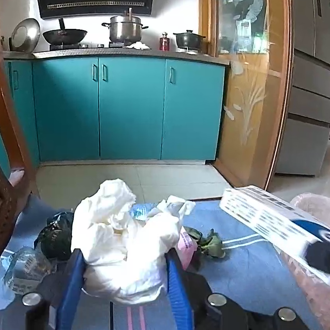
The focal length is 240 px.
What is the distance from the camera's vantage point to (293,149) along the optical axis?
66.92 inches

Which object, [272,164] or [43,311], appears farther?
[272,164]

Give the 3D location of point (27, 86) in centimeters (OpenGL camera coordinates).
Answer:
(-75.9, 47.9, -116.5)

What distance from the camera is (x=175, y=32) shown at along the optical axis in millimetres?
1789

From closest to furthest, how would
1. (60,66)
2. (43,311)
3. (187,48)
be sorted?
1. (43,311)
2. (60,66)
3. (187,48)

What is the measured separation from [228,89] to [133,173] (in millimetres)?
875

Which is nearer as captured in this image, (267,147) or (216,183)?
(267,147)

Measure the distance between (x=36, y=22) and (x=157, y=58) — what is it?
88.7cm

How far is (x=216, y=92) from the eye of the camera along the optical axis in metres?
1.582

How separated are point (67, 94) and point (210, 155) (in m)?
1.074

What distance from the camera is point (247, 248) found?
348 millimetres

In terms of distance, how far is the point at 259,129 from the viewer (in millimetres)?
1249

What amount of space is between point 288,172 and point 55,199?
1.724m

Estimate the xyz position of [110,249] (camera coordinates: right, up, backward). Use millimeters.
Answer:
(-25, -40, -105)

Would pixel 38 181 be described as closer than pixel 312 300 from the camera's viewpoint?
No

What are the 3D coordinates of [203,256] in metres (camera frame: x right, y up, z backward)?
(0.059, -0.130, -0.328)

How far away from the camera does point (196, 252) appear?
334mm

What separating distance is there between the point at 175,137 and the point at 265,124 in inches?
25.53

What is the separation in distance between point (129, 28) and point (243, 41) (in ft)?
2.491

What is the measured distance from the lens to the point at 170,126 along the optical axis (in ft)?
5.254

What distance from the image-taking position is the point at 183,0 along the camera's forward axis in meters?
1.698

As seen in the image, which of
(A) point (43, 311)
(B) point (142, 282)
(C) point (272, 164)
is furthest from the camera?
(C) point (272, 164)

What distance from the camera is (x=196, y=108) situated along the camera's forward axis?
159.5 cm
